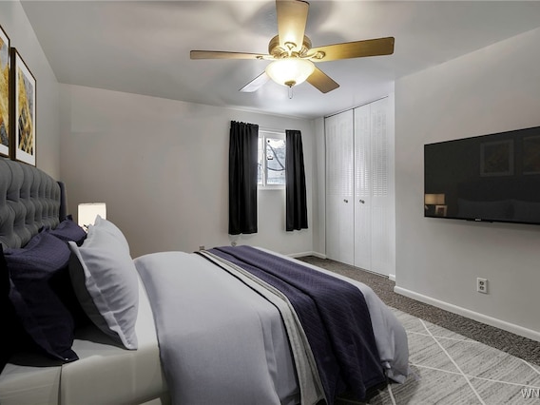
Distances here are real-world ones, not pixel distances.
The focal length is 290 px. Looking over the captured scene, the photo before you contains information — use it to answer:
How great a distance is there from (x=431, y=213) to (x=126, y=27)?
126 inches

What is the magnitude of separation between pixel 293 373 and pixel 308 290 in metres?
0.42

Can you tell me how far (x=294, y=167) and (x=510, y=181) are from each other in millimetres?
3116

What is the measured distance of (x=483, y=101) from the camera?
8.56ft

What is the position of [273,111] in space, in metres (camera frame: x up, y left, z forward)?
(1.47, -0.06, 4.69)

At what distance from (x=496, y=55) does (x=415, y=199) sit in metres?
1.48

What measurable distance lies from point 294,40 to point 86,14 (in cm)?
151

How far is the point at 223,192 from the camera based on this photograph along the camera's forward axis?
4412 millimetres

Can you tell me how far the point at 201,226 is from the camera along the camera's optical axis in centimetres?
424

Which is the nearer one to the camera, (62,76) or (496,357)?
(496,357)

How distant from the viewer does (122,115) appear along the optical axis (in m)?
3.71

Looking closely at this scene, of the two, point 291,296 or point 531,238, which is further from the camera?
point 531,238

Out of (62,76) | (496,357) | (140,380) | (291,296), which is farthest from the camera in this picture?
(62,76)

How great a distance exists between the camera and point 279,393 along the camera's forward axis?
1.37 m

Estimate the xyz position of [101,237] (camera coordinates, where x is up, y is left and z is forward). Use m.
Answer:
(-0.19, 0.91, 1.56)

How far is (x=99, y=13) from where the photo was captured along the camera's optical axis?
208 centimetres

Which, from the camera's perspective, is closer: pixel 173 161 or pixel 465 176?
pixel 465 176

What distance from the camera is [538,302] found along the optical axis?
7.55ft

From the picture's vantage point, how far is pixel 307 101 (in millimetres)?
4106

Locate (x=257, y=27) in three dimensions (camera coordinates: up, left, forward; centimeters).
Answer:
(135, 10, 222)

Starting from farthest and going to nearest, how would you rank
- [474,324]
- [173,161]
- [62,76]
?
[173,161] → [62,76] → [474,324]

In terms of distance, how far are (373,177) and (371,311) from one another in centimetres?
284

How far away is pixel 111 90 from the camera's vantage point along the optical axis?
11.9 ft
